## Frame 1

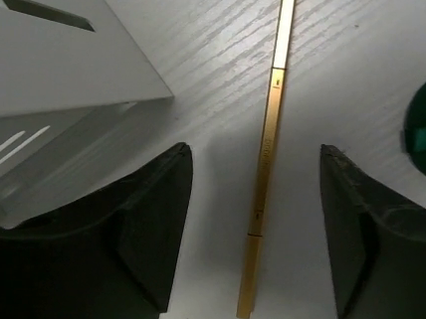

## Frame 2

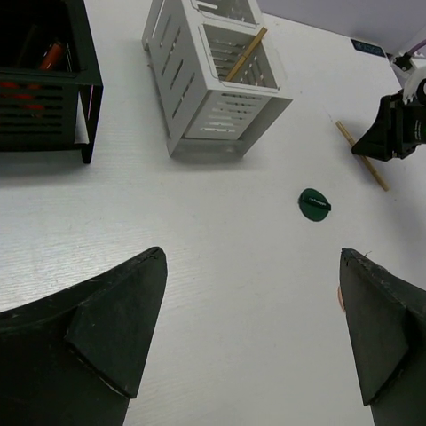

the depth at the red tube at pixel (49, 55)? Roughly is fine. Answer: about 12 inches
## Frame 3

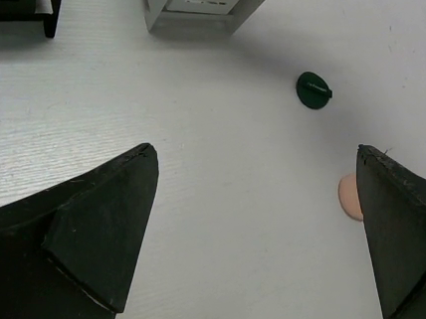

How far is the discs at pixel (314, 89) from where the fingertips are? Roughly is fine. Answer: about 14 inches
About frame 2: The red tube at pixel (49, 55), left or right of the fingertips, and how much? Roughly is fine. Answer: 7 inches left
